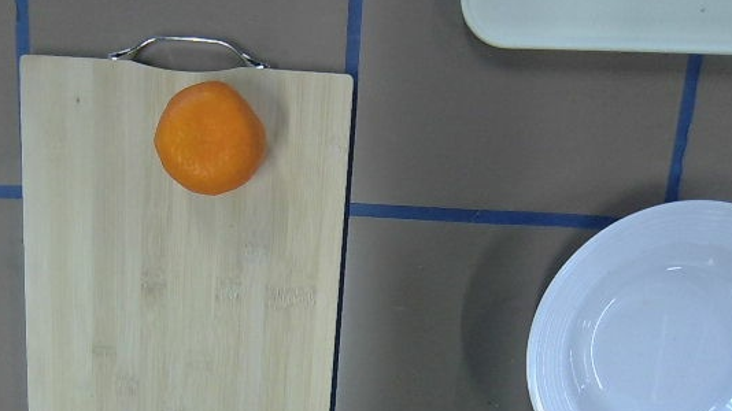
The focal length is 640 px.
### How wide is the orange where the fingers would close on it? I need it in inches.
I'd put it at 2.6 inches.

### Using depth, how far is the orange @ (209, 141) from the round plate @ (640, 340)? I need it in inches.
approx 13.8 inches

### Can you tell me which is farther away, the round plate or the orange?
the round plate

